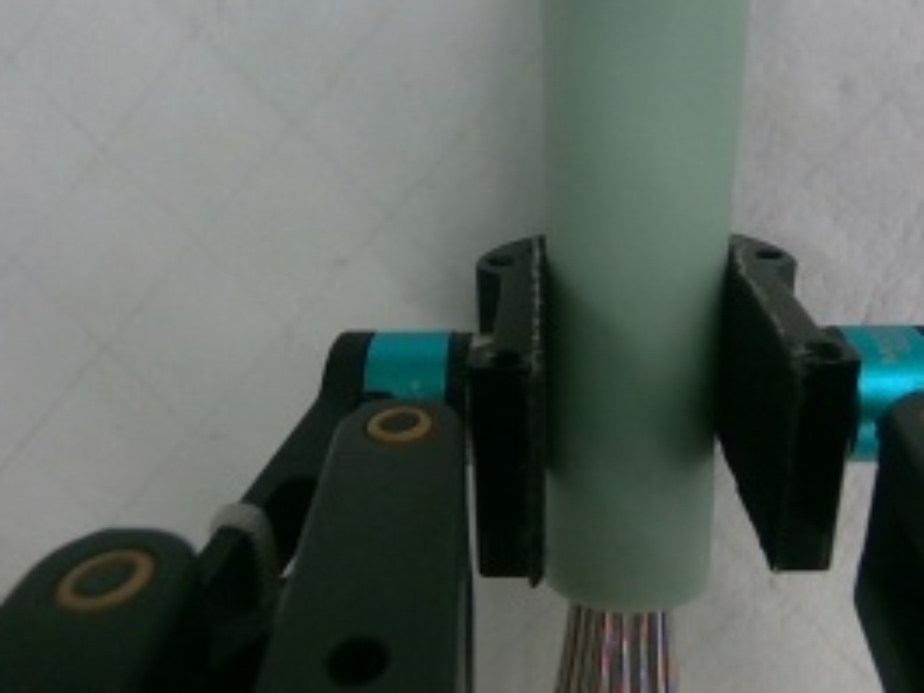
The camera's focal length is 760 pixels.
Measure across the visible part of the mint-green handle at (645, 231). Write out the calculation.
Actual span ≈ 2.0 cm
Edge pixels: (547, 231), (726, 231)
Span in the image = 726 - 547 = 179 px
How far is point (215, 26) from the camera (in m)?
0.110
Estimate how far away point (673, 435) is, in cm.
8.4
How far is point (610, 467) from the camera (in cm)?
8.4
